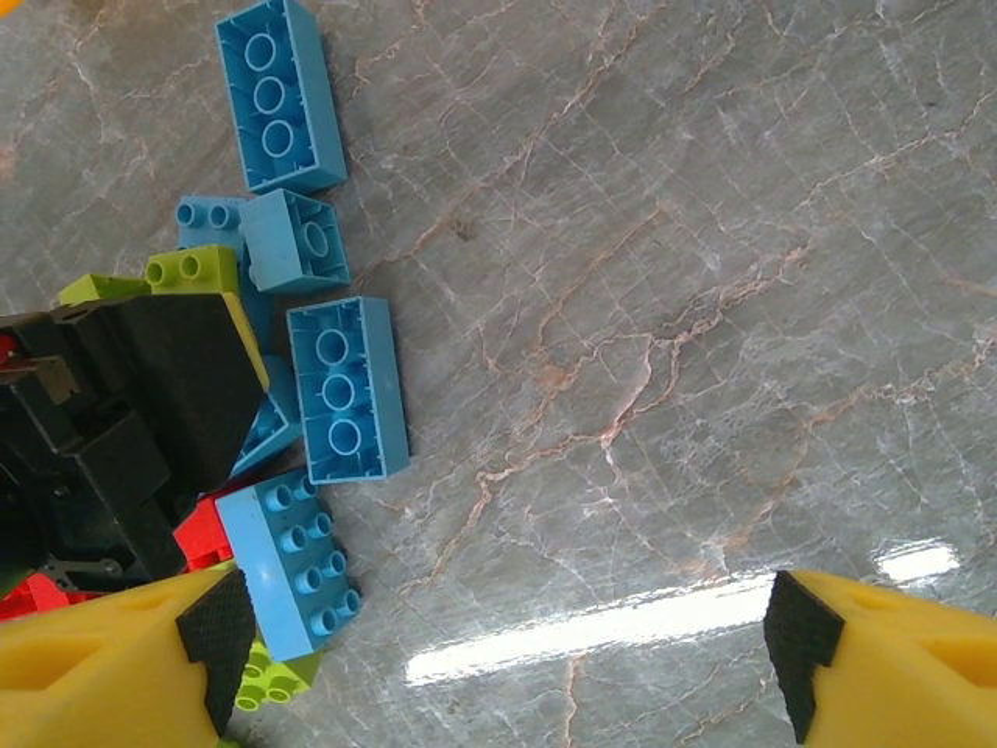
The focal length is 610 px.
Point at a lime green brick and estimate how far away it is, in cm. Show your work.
Pixel: (203, 268)
Edge pixels: (147, 270), (235, 268)
Apparent span = √((235 − 147)² + (270 − 268)²) = 88 px
Physical span ≈ 3.3 cm
Distance = focal length × physical span ÷ apparent span = 610 × 3.3 ÷ 88 = 22.9 cm
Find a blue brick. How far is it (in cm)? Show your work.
Pixel: (268, 42)
Edge pixels: (232, 107), (330, 88)
Apparent span = √((330 − 232)² + (107 − 88)²) = 100 px
Physical span ≈ 3.6 cm
Distance = focal length × physical span ÷ apparent span = 610 × 3.6 ÷ 100 = 22.0 cm
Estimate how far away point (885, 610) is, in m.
0.08
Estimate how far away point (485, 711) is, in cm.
23.0
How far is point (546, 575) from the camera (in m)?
0.22
